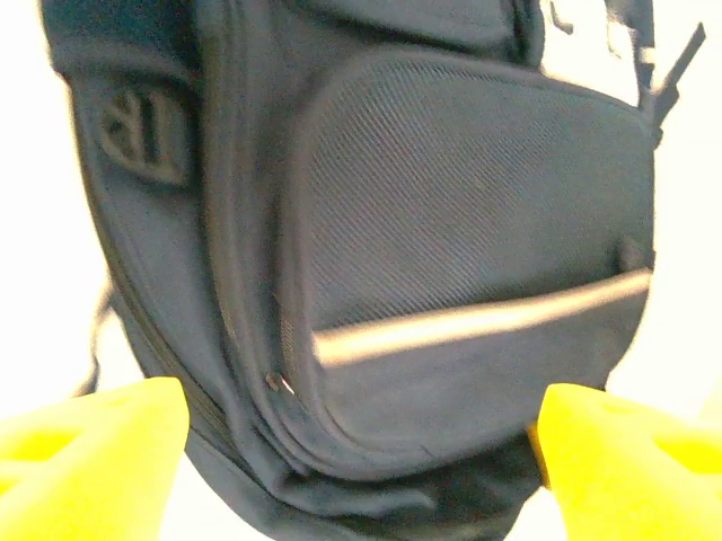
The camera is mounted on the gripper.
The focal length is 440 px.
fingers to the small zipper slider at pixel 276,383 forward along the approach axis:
5.5 centimetres.
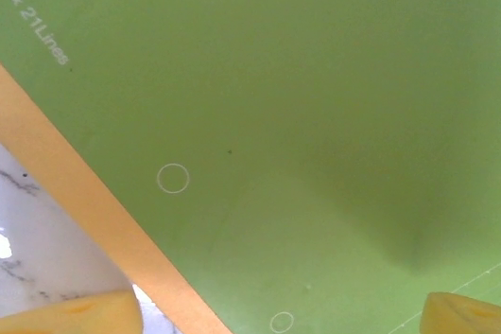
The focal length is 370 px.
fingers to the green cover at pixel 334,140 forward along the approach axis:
1.2 centimetres.
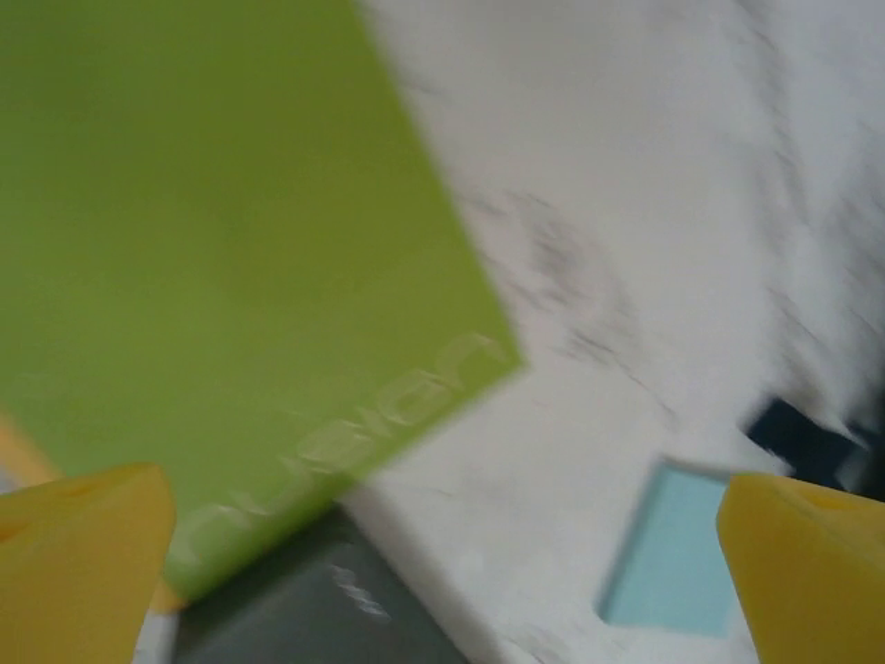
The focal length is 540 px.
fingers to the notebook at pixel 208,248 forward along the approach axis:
7.3 centimetres.
